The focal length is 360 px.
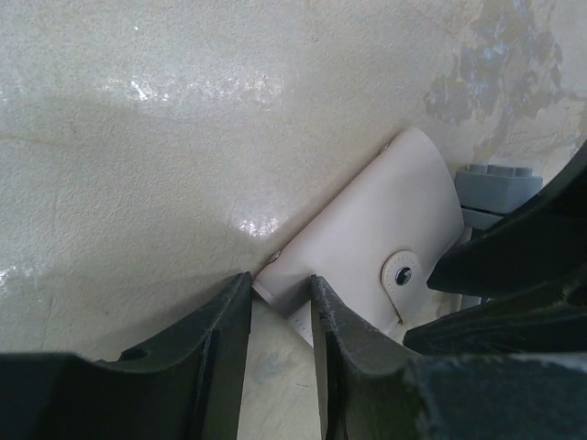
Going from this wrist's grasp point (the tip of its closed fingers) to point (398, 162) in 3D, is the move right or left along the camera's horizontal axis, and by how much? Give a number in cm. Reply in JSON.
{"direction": "right", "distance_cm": 5.3}

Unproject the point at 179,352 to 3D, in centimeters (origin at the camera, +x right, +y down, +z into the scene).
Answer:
(-2.4, 2.6, 7.2)

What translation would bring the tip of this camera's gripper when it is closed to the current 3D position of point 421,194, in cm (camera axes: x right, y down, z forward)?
(6.6, -3.8, 2.0)

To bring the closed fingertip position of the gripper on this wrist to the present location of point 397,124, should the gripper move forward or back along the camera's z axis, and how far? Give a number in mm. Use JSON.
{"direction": "forward", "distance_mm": 25}

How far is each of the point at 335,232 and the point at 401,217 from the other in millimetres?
36

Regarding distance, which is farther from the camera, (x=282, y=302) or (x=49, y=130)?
(x=282, y=302)

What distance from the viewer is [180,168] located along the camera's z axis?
0.128m

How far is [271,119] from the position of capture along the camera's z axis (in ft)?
0.463

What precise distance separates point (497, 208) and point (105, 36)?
184mm

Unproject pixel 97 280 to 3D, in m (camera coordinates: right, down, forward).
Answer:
(-0.070, 0.020, 0.123)

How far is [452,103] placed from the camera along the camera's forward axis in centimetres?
18.9

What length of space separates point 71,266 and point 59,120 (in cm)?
4.7

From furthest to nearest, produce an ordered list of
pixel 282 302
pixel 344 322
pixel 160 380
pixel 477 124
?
1. pixel 477 124
2. pixel 282 302
3. pixel 344 322
4. pixel 160 380

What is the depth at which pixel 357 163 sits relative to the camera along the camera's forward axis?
167 millimetres

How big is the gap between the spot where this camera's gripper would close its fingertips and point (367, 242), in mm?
42

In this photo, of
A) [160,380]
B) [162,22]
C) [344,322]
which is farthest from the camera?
[162,22]

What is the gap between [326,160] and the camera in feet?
0.517

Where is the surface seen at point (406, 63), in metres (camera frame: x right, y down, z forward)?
(0.051, -0.075, 0.168)

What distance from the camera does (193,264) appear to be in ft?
0.455

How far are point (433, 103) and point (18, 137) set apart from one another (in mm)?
174

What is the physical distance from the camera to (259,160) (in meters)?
0.142

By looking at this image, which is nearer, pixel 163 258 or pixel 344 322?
pixel 344 322

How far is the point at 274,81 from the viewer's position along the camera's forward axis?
13.8 cm

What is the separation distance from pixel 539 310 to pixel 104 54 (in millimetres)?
163

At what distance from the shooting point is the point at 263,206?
0.148 meters

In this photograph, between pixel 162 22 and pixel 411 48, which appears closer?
pixel 162 22

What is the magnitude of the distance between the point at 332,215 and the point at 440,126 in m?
0.086
